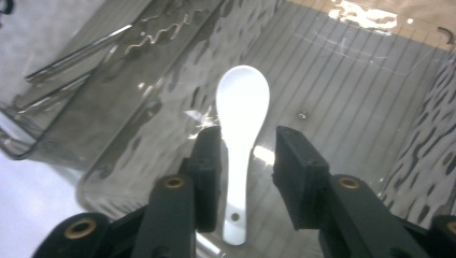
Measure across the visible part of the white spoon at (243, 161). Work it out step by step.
Physical size ≈ 13.3 cm
Opposite edges: (243, 66), (243, 242)
Size in the image = 242 - 66 = 176 px
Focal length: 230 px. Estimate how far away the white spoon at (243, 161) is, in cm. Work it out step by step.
Distance = focal length · physical size / size in the image = 230 · 13.3 / 176 = 17.4 cm
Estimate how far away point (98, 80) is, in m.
0.153
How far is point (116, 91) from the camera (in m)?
0.172
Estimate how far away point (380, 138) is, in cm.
17.9
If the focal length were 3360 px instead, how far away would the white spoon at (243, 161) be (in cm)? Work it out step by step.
Distance = focal length · physical size / size in the image = 3360 · 13.3 / 176 = 253.9 cm
